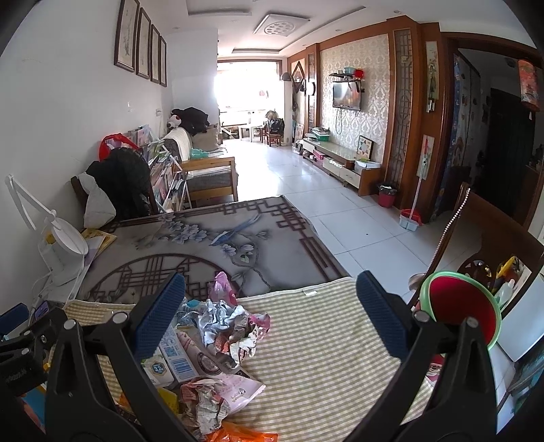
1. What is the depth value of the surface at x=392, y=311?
6.9 cm
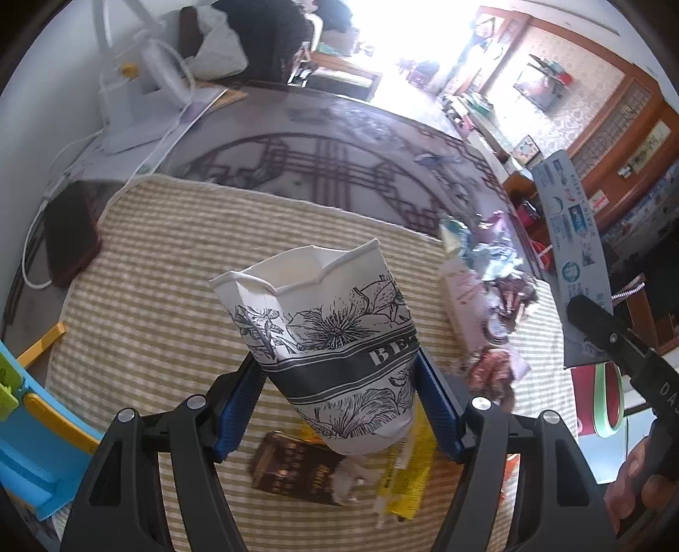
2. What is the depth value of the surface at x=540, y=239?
191.2 cm
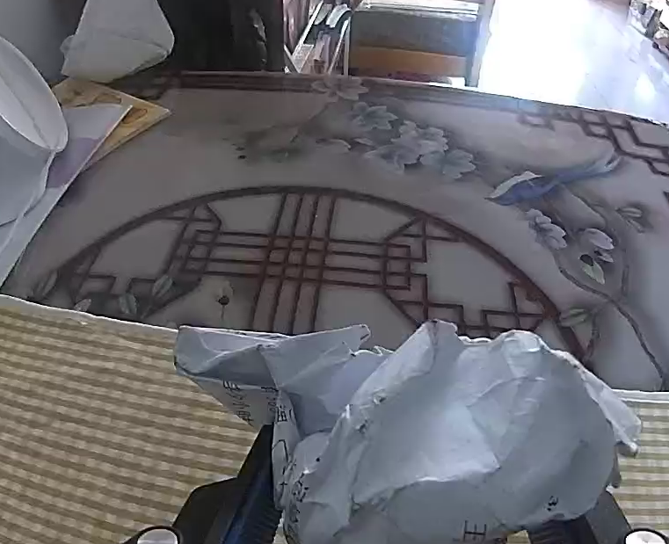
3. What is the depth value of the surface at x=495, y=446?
7.7 cm
